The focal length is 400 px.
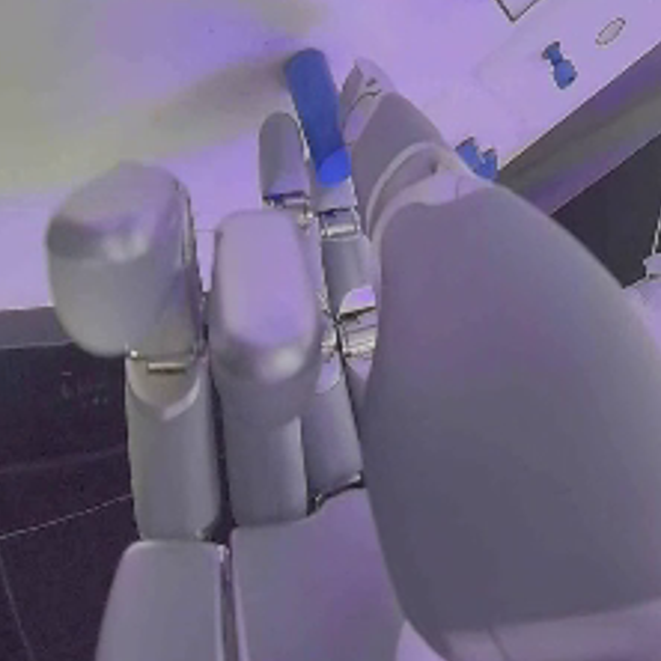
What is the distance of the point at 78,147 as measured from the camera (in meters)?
0.14

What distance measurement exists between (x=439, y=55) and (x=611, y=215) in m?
0.62

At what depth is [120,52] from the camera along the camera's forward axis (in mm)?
110

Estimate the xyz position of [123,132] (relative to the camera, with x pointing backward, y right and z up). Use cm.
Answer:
(-14.0, -8.2, 5.6)

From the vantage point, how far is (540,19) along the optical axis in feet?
0.51

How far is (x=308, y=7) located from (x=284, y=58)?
20mm

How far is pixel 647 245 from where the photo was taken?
566 millimetres

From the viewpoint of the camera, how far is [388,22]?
14.0 centimetres

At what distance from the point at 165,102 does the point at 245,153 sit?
51mm

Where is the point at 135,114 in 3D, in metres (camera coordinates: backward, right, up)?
(-0.135, -0.076, 0.059)

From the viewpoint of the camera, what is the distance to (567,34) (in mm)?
171

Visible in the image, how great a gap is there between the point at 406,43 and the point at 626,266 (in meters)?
0.67

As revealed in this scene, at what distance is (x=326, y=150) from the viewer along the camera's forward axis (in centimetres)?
12.5

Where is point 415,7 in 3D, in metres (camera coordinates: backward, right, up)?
(-0.136, 0.030, 0.103)

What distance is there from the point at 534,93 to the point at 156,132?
0.23 metres

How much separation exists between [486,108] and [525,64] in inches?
1.40

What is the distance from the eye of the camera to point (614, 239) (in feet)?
1.95

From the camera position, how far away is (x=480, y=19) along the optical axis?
0.15 m
